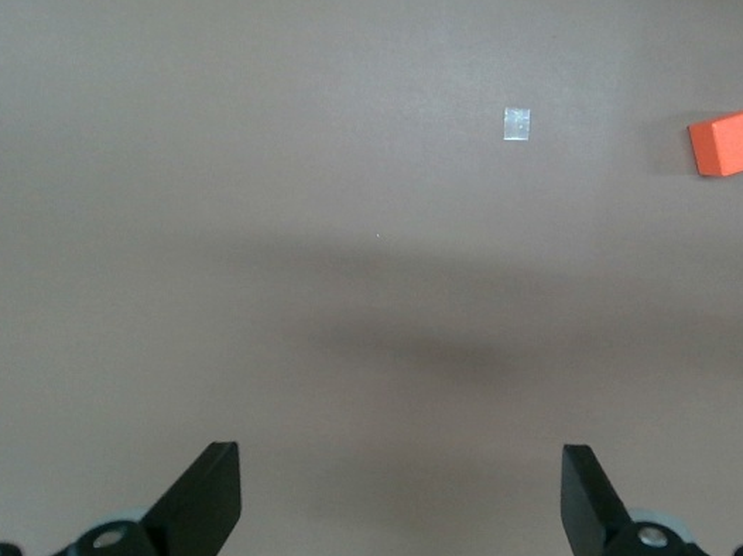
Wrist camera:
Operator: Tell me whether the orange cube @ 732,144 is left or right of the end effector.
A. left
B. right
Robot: B.
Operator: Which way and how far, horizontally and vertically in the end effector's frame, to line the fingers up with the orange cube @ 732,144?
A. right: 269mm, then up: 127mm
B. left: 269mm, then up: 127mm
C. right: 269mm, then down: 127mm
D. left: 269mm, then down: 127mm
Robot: A.
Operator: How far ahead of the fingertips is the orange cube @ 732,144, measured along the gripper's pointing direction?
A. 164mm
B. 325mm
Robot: B.
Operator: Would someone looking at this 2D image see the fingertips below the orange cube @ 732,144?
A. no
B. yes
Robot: B.
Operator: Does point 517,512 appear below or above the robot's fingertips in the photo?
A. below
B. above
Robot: A.
